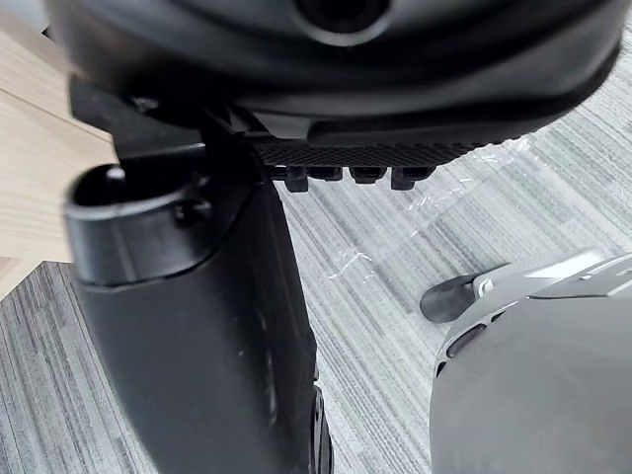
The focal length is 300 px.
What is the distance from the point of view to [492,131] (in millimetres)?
61

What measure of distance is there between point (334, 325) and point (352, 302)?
5.6 cm

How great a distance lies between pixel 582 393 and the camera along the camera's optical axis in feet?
0.386

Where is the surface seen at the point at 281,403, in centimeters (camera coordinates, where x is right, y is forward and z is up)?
(-0.9, 6.3, -3.4)

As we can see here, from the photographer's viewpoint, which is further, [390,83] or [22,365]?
[22,365]

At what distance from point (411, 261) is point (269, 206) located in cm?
52.8

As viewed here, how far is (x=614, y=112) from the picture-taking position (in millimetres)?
507

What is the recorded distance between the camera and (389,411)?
532mm

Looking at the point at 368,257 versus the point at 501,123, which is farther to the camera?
the point at 368,257

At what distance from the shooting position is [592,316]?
15.0 centimetres

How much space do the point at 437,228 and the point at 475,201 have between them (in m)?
0.081

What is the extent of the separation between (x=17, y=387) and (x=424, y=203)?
3.648 ft

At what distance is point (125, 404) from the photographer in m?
0.058

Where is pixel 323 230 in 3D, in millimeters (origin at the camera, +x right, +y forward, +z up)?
(2, 617, 25)

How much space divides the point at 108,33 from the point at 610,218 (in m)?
0.668

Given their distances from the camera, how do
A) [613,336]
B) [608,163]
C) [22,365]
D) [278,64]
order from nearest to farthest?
1. [278,64]
2. [613,336]
3. [608,163]
4. [22,365]

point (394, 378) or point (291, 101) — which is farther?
point (394, 378)

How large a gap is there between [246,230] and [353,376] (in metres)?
0.566

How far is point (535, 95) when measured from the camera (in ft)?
0.175

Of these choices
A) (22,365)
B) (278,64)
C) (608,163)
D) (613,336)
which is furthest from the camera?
(22,365)

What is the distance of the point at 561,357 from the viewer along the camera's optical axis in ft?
0.461

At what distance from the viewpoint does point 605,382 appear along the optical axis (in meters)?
0.114

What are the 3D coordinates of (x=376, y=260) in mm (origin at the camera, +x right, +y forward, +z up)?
(105, 576, -34)
